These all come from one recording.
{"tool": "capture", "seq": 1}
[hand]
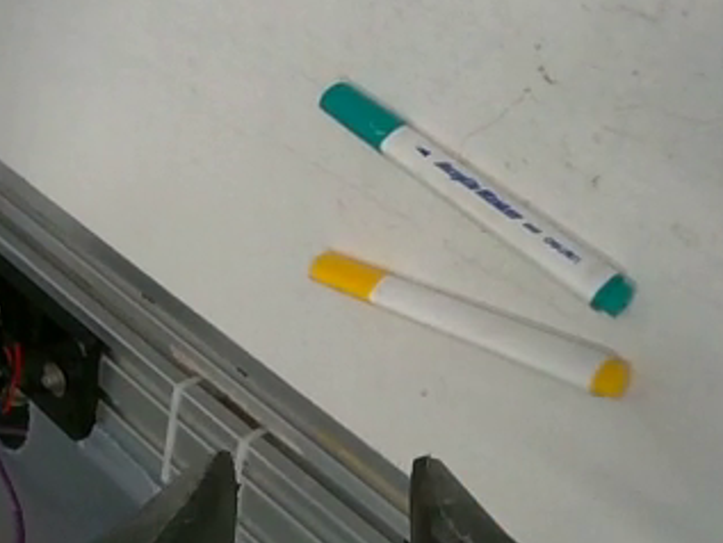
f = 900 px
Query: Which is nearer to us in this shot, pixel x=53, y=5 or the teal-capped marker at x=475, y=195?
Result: teal-capped marker at x=475, y=195
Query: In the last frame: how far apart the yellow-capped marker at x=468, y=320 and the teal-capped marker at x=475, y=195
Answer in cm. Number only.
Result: 4.1
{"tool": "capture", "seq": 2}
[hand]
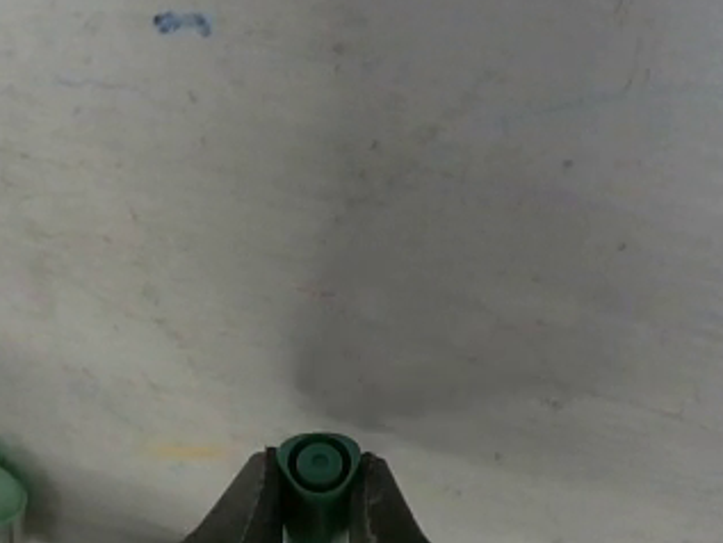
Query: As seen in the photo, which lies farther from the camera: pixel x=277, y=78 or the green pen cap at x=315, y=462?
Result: green pen cap at x=315, y=462
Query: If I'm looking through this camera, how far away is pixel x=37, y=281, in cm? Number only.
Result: 15.1
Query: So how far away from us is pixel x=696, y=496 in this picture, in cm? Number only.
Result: 14.8
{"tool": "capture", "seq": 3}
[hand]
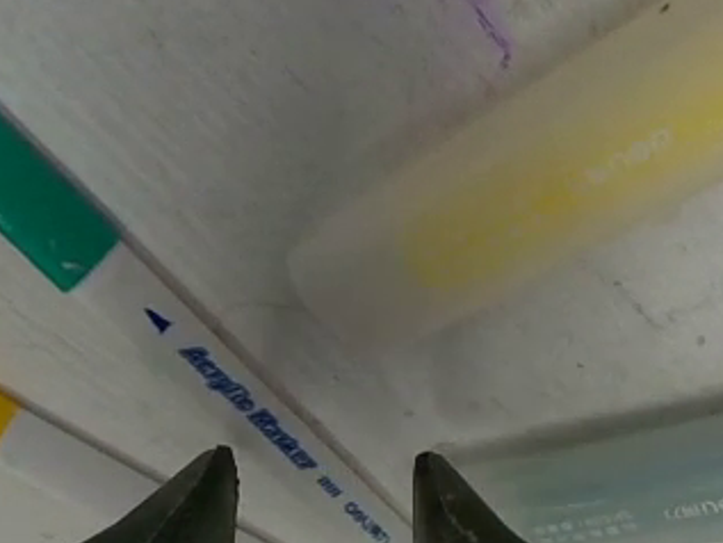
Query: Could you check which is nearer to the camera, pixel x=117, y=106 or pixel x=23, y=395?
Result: pixel x=117, y=106
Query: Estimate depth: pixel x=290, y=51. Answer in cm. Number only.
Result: 12.6
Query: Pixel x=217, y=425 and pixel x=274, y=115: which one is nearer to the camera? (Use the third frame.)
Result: pixel x=274, y=115
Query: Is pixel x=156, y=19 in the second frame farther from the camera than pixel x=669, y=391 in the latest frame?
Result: Nope
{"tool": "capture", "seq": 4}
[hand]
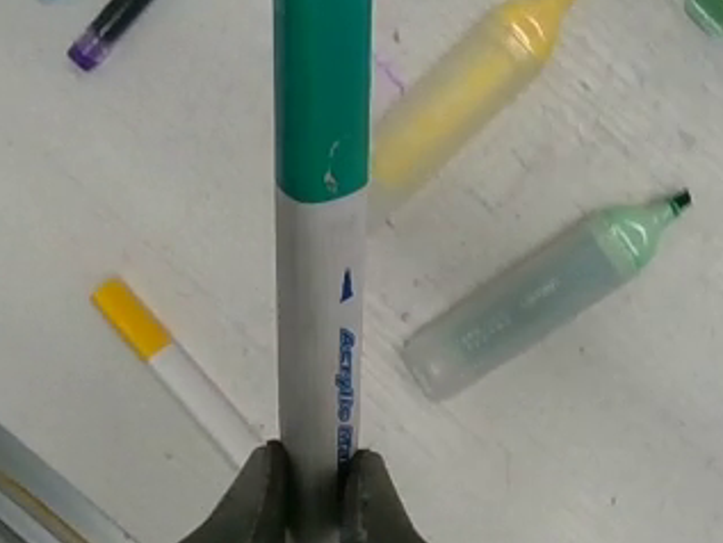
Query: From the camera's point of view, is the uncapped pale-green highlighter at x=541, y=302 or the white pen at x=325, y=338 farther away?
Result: uncapped pale-green highlighter
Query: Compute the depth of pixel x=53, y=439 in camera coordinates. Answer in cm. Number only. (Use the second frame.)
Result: 19.9
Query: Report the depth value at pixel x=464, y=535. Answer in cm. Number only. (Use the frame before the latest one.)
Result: 10.2
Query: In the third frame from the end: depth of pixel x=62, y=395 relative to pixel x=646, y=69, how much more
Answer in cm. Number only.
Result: 8.9
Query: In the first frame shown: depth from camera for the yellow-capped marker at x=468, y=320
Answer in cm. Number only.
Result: 29.1
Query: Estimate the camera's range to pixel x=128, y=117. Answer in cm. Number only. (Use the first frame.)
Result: 40.1
